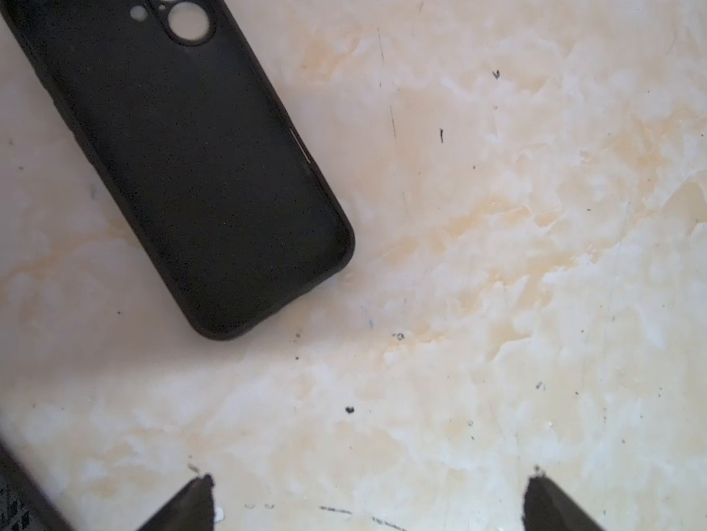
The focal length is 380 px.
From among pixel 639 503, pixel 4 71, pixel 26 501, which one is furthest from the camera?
pixel 639 503

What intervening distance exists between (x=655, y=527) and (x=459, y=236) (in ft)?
0.585

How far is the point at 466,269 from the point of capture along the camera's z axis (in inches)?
7.30

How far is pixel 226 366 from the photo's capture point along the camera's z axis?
0.513 ft

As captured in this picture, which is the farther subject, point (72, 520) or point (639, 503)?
point (639, 503)

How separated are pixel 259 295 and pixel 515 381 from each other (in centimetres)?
12.8

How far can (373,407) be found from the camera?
16.7 centimetres

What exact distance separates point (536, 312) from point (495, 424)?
0.056 meters

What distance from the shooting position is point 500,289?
0.617 feet

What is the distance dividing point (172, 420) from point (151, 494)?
26mm

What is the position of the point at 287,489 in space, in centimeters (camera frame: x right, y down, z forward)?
(-2.7, 8.6, 15.5)

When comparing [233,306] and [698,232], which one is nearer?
[233,306]

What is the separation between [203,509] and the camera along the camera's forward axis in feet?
0.293

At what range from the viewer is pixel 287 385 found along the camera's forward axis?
0.527 feet

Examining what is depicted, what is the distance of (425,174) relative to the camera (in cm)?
18.7

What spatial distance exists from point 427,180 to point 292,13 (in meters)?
0.095

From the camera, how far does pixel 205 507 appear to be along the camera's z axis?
0.090 m

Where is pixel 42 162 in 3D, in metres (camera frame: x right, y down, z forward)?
(-0.118, -0.036, 0.152)

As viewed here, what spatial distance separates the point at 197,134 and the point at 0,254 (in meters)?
0.082

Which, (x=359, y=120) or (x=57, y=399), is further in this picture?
(x=359, y=120)

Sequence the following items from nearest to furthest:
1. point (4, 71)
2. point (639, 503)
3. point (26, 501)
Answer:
1. point (26, 501)
2. point (4, 71)
3. point (639, 503)

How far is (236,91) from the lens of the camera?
0.169 metres

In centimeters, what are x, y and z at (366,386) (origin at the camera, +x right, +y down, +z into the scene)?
(0.6, 5.0, 16.8)
